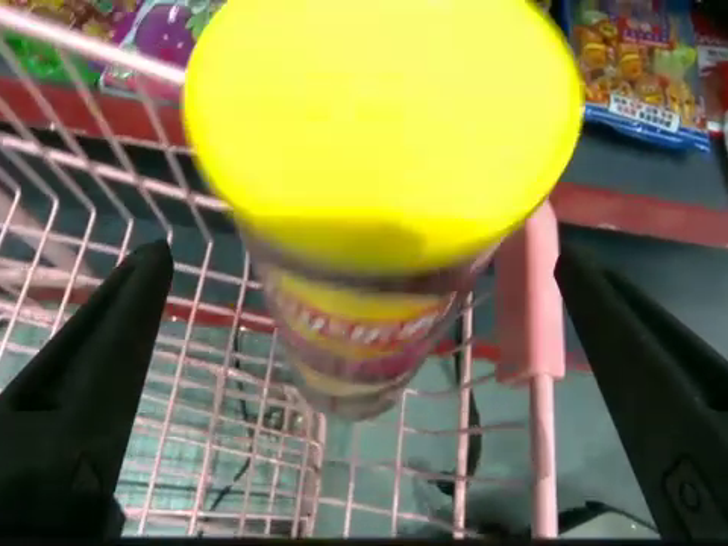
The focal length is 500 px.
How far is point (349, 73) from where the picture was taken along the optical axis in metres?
0.087

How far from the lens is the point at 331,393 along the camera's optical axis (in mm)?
192

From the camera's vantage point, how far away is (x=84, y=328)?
9.1 centimetres

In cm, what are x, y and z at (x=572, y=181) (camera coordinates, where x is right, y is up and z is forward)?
(20.1, 8.9, 49.6)

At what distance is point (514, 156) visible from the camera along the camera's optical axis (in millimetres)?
85

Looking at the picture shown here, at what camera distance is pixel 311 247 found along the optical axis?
8.2 centimetres

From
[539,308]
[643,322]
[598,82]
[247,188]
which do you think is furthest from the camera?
[598,82]

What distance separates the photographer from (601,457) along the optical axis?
97.0cm

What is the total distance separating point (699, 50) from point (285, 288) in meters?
0.675

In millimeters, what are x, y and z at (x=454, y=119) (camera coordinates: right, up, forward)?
(15, 26, 85)

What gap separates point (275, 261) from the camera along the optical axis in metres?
0.094

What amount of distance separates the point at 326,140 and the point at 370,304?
33mm

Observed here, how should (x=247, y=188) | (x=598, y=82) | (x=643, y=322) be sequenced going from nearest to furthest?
(x=247, y=188), (x=643, y=322), (x=598, y=82)

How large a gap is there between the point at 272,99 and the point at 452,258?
4.2cm

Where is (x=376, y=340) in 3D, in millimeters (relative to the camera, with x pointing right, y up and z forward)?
(3, -17, 122)

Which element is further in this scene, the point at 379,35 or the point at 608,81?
the point at 608,81

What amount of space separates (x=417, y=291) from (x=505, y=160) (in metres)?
0.028

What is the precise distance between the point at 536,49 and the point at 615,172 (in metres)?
0.478

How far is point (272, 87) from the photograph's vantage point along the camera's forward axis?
8.6cm

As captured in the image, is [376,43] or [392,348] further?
[392,348]

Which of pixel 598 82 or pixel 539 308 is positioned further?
pixel 598 82

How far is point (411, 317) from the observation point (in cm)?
11.1
